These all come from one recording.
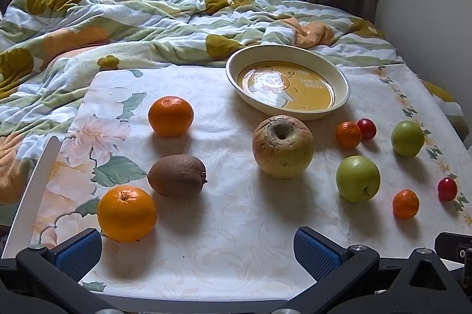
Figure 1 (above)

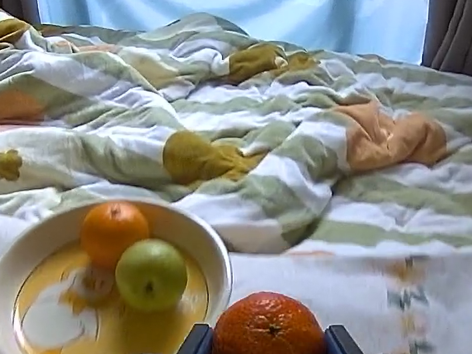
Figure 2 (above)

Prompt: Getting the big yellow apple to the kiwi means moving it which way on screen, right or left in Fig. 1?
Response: left

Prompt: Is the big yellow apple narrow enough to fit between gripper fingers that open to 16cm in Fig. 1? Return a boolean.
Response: true

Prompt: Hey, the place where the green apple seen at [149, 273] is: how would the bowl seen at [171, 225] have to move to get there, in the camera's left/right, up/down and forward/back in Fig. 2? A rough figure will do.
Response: 0cm left, 3cm down, 8cm back

